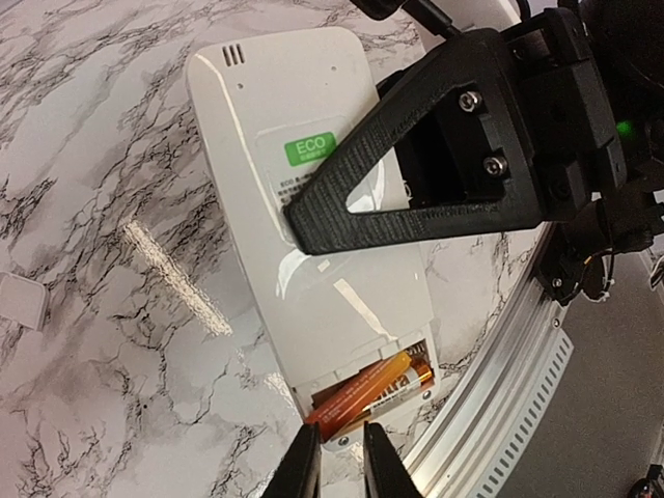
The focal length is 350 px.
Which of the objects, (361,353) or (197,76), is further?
(361,353)

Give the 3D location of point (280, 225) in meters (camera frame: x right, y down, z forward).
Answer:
(-0.015, -0.008, 0.092)

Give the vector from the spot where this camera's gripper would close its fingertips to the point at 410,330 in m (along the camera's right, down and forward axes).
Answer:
(0.023, -0.028, 0.020)

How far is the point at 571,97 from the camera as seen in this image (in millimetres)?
80

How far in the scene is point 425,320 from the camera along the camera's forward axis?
0.379ft

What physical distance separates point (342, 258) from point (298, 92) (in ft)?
0.160

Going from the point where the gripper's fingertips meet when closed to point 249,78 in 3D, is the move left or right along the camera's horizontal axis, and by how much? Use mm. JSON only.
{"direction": "left", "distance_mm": 25}

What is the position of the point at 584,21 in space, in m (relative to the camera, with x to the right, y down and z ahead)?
(0.112, -0.107, 0.107)

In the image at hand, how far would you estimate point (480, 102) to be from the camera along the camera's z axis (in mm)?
90

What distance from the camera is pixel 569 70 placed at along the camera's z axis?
0.248 ft

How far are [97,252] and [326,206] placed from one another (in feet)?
0.763

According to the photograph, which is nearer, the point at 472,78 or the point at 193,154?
the point at 472,78

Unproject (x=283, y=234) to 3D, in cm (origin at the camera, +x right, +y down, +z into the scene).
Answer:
(-1.5, -0.6, 9.3)

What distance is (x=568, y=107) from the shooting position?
0.082 meters

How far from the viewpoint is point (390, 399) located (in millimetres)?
116

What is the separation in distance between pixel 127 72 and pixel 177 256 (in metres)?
0.204

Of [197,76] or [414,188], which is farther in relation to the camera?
[414,188]

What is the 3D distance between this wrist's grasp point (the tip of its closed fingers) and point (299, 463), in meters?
0.026

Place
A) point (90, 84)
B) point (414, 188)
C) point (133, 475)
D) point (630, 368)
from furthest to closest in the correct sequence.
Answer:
point (630, 368) → point (90, 84) → point (133, 475) → point (414, 188)

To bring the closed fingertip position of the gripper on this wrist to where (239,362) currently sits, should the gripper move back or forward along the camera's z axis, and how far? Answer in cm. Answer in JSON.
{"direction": "forward", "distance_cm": 15.3}

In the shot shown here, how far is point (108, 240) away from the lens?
0.236 metres

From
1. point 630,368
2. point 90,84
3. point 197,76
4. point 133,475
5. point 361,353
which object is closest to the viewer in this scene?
point 197,76

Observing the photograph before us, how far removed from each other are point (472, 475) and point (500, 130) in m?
0.321

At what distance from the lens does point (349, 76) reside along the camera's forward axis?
0.309 ft

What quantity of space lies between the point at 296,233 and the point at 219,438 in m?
0.209

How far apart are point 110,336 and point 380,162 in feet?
0.771

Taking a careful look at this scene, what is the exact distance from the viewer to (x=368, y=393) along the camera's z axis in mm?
108
